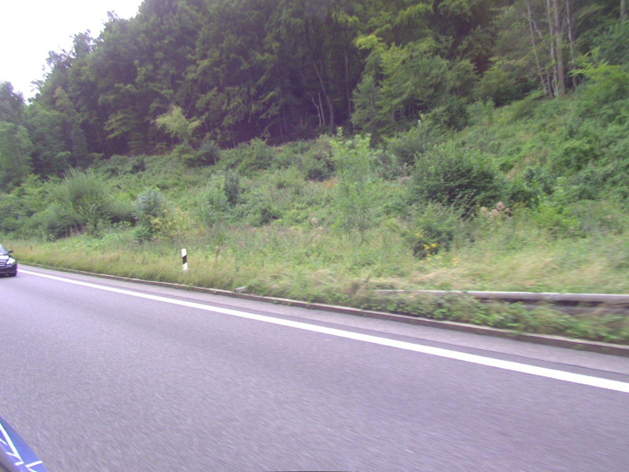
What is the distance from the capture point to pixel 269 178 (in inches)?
2061

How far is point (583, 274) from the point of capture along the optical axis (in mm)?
6569

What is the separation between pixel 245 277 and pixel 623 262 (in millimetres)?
8022

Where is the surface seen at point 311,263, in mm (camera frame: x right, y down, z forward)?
(-86, 814, 11876)

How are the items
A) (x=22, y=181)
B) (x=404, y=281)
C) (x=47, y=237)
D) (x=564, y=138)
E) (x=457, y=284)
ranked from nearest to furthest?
(x=457, y=284), (x=404, y=281), (x=564, y=138), (x=47, y=237), (x=22, y=181)

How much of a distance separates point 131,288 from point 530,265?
1074 cm

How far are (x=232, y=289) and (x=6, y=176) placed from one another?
78.2 metres

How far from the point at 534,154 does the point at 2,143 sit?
242 ft

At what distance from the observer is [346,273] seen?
32.7 feet

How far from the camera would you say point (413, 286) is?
7228 millimetres

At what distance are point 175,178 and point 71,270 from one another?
136 feet

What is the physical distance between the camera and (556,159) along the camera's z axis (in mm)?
28465

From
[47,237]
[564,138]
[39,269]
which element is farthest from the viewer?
[47,237]

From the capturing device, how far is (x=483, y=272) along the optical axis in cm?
771

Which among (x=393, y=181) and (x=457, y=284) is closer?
(x=457, y=284)

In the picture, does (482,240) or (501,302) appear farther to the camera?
(482,240)

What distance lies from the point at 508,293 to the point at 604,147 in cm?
2482

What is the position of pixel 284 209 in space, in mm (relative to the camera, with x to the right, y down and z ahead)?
(-2677, -2332, 34884)

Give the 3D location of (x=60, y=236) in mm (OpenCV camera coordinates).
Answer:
(-24580, 33, 37844)

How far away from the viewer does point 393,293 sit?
728 centimetres

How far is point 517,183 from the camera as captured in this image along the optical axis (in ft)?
78.5

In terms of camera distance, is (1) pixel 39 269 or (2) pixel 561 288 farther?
(1) pixel 39 269

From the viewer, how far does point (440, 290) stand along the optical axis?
6.79m
